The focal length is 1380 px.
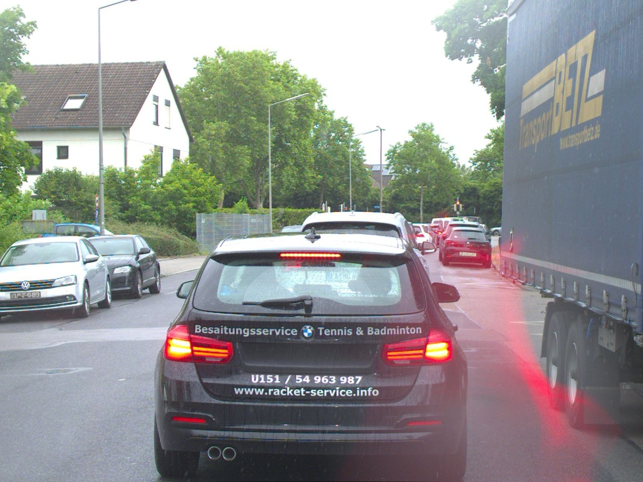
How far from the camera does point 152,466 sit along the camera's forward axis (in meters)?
8.51

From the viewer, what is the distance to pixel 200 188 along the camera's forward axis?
2568 inches

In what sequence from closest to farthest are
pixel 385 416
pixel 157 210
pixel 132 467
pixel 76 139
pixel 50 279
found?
pixel 385 416 < pixel 132 467 < pixel 50 279 < pixel 157 210 < pixel 76 139

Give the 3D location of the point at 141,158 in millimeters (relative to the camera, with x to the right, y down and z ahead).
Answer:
(-9099, -4141, 69442)

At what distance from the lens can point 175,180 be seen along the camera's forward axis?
65.8 metres

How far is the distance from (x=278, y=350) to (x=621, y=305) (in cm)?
235

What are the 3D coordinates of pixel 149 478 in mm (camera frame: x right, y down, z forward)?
(-882, 1208, 7054)

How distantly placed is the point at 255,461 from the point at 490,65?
33613 millimetres

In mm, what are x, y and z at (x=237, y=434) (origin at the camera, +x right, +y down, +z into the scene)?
(-427, 974, 6993)

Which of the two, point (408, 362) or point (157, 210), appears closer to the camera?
point (408, 362)

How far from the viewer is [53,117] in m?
70.1

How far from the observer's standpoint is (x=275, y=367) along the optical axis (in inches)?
277

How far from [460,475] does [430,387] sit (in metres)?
0.74

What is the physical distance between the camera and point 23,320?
894 inches

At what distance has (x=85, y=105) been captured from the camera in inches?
2787

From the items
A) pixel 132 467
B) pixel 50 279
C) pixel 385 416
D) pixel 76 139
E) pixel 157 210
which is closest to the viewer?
pixel 385 416

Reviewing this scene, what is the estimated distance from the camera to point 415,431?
6.95 m

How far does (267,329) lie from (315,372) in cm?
33

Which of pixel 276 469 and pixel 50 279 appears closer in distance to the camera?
pixel 276 469

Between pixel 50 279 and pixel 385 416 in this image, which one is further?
pixel 50 279

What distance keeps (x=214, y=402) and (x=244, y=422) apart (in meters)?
0.19

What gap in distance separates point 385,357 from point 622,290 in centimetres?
131

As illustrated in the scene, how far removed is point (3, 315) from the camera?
2285 centimetres
